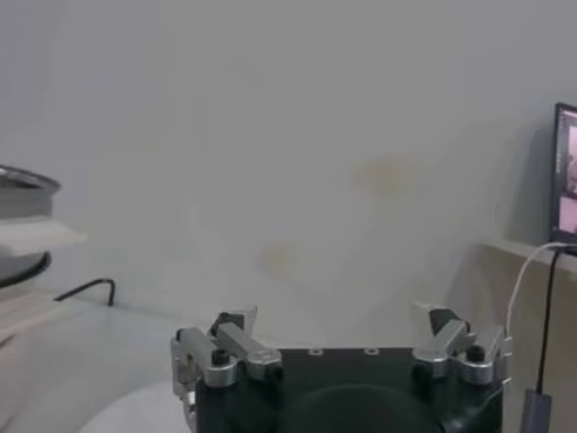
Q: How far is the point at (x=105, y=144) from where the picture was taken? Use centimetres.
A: ~65.7 centimetres
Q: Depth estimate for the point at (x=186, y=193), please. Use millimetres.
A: ~670 millimetres
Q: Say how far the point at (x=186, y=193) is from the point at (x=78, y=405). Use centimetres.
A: ~35.4 centimetres
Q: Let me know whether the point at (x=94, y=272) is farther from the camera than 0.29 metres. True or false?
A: True
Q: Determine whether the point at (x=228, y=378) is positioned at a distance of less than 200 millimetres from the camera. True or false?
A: True
